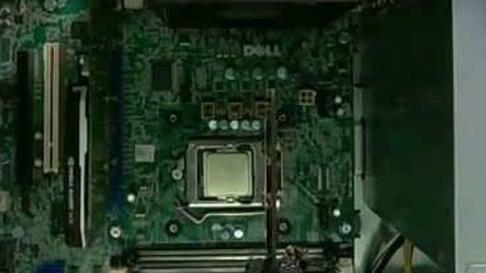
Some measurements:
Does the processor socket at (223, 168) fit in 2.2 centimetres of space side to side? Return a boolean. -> False
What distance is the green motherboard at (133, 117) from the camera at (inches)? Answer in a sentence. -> Along the camera's viewing axis, the green motherboard at (133, 117) is 14.1 inches out.
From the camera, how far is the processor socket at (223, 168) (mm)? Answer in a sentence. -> The depth of the processor socket at (223, 168) is 353 millimetres.
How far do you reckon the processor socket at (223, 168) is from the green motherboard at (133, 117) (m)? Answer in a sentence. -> As the crow flies, the processor socket at (223, 168) to the green motherboard at (133, 117) is 0.071 metres.
